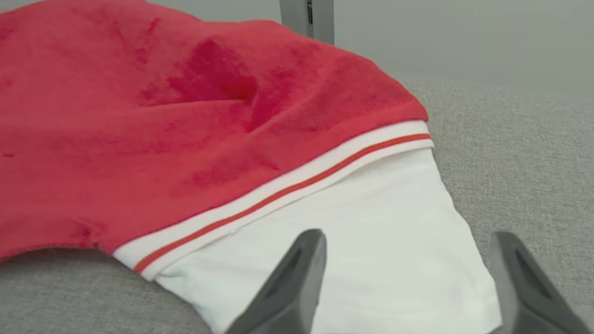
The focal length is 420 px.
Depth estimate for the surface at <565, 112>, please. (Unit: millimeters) Approx. 278 mm.
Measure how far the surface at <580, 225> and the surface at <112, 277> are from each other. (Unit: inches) Approx. 8.4 in.
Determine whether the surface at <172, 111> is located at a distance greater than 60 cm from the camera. Nope.
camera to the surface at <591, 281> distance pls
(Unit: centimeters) Approx. 15.7 cm.
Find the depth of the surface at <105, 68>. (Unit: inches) Approx. 11.4 in.
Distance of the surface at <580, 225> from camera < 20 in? Yep.
